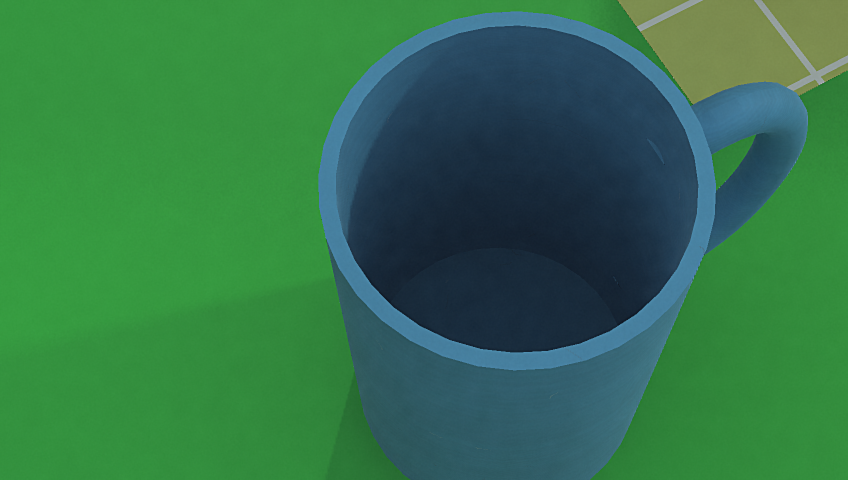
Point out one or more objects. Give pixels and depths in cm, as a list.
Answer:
- mug (527, 236): 33.2 cm

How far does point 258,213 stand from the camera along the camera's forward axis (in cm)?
35.1

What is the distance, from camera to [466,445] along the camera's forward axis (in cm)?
26.9

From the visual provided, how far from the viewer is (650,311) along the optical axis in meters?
0.23

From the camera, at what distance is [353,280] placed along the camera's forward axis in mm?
228

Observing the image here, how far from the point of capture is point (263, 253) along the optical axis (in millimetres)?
346

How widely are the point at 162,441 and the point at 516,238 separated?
0.10m

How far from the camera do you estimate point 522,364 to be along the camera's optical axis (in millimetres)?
221

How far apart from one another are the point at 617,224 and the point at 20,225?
15.5 centimetres

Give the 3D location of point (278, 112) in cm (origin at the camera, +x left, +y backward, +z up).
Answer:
(3.9, -36.2, 3.4)

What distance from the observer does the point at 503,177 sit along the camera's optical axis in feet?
1.00

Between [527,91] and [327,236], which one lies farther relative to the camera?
[527,91]

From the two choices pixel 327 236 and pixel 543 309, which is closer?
pixel 327 236

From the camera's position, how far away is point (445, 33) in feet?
0.81

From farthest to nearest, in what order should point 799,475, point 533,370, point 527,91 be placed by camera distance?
1. point 799,475
2. point 527,91
3. point 533,370

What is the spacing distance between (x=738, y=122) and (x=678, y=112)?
0.069 ft

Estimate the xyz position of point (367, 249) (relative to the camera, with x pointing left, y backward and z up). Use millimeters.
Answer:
(12, -291, -2)

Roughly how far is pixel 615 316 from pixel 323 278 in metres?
0.07
